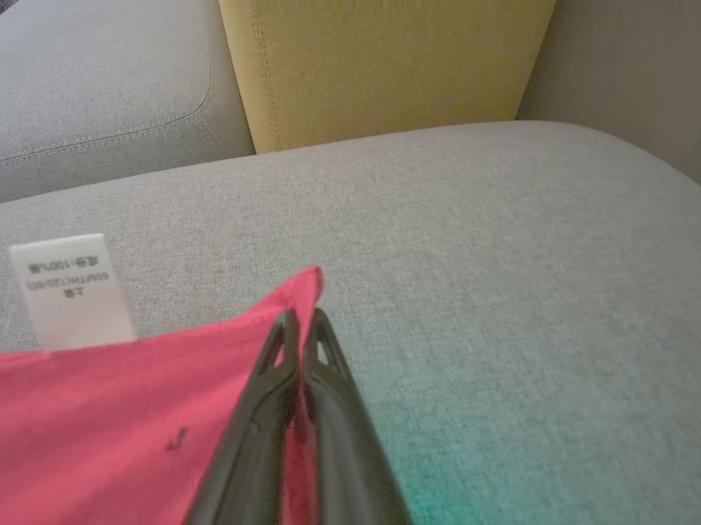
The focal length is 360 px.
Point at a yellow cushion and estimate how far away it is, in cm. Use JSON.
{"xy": [369, 68], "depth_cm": 32.7}
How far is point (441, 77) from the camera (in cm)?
34.5
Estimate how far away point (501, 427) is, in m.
0.12
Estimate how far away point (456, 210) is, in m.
0.20
